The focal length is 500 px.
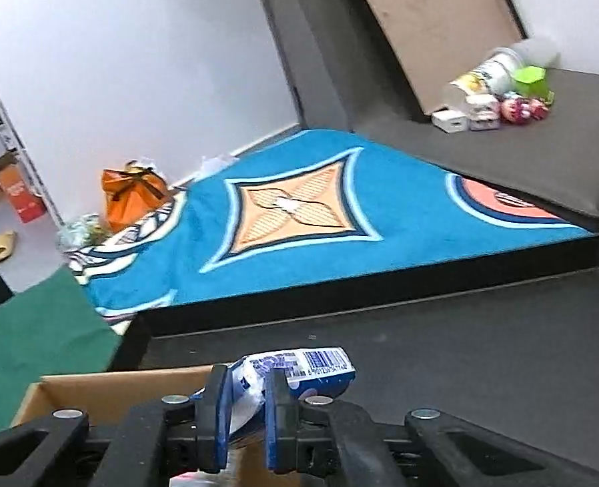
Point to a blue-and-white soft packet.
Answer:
(303, 368)

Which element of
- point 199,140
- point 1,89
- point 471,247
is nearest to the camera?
point 471,247

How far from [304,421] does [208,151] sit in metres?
1.548

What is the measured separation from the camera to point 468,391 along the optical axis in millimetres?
297

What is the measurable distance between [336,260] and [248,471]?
0.890 feet

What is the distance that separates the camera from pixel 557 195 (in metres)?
0.466

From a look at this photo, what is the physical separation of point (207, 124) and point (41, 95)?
0.533 m

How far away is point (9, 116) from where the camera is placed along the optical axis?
47.84 inches

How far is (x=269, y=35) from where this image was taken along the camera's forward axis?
5.109 feet

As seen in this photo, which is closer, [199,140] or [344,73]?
[344,73]

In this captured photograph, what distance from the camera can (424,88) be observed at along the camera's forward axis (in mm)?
701

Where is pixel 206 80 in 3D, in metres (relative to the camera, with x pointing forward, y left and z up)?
(1.500, 0.286, 0.518)

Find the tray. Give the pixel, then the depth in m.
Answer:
[470, 351], 0.321 m

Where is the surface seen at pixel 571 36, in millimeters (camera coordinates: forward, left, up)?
(729, -487, 362)

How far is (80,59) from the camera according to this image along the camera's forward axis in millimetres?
1269

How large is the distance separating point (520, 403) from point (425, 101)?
0.524 meters

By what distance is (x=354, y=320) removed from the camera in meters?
0.377

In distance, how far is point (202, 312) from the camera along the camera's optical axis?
406mm
